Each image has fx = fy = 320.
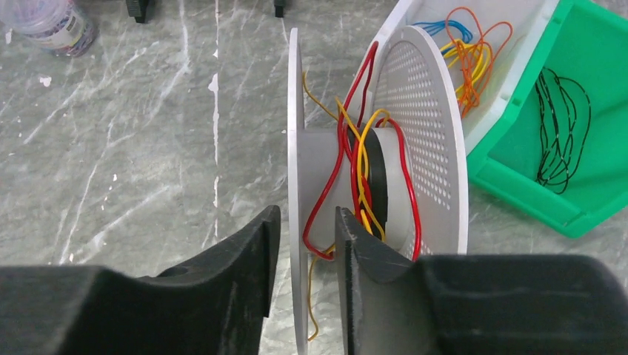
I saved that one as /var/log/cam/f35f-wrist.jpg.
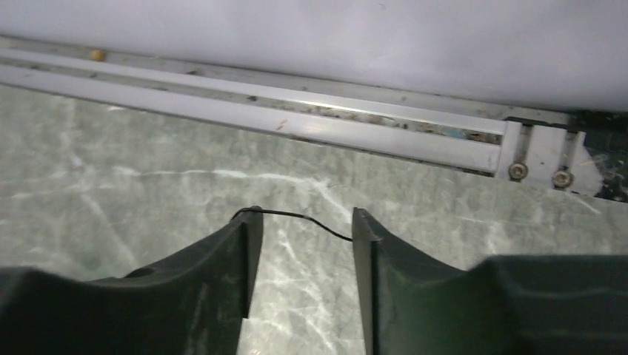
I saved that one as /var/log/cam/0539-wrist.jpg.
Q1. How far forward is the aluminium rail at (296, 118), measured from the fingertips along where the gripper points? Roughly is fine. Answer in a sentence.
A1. To be level with the aluminium rail at (296, 118), the gripper must still advance 13 cm.

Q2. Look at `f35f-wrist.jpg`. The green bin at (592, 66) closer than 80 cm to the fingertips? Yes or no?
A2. Yes.

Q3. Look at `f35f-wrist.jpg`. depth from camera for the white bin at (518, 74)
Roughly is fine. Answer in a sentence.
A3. The camera's distance to the white bin at (518, 74) comes out to 26 cm.

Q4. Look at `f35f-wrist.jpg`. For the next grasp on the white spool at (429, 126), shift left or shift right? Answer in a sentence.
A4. The white spool at (429, 126) is positioned to the gripper's right.

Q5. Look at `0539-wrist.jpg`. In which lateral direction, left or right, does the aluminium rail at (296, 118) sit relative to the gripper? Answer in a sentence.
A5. To reach the aluminium rail at (296, 118), the hand has to go left.

